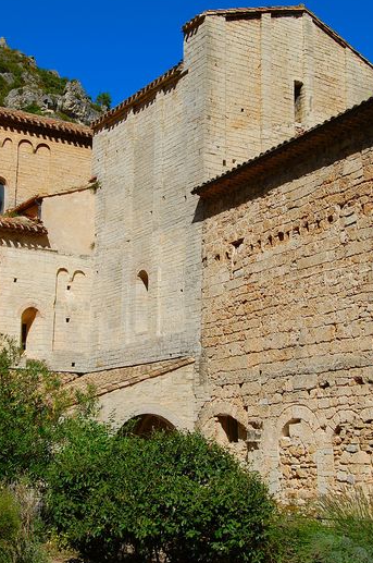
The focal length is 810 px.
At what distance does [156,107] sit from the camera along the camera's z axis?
2157 cm

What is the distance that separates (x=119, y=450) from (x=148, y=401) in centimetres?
701

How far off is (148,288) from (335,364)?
7.18 m

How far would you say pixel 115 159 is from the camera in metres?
23.3

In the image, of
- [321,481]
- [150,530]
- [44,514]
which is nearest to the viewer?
[150,530]

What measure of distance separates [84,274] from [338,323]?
10.3 metres

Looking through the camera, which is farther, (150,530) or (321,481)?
(321,481)

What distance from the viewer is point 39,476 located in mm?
12632

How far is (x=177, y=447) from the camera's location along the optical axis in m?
10.3

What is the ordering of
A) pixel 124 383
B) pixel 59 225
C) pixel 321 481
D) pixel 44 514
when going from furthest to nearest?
1. pixel 59 225
2. pixel 124 383
3. pixel 321 481
4. pixel 44 514

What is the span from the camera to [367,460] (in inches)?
523

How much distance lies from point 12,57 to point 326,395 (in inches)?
2086

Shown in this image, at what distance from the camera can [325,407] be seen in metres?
14.3

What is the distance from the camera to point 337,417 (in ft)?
45.9

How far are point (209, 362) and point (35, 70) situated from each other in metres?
48.4

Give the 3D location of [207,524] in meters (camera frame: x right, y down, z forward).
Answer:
(0.24, 2.83, 9.42)

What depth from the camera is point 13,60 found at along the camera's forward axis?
60.6m

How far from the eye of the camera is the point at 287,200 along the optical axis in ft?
52.8

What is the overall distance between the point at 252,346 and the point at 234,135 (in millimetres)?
5813

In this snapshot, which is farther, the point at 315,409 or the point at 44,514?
the point at 315,409

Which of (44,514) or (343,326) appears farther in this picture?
(343,326)

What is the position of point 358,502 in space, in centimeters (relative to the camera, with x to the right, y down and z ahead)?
(254, 327, 1195)

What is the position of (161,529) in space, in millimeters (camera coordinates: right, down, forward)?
(-292, 2893, 9420)
